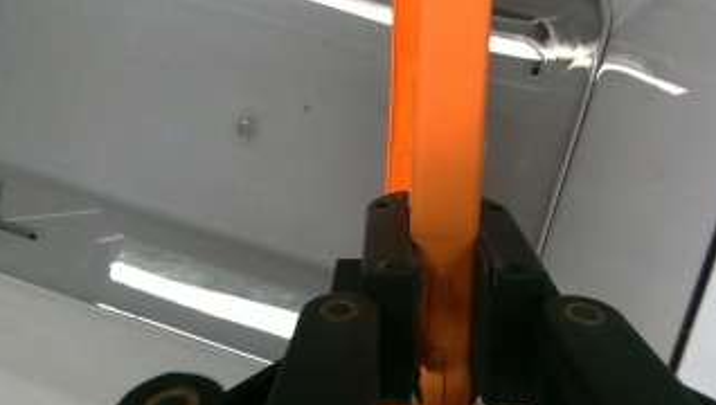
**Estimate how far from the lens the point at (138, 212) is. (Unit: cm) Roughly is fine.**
19

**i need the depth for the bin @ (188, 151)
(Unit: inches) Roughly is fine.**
7

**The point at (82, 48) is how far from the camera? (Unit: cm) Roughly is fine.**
19

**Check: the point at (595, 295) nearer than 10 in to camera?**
yep

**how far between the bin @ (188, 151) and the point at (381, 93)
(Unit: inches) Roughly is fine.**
3

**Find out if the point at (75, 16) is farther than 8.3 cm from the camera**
yep

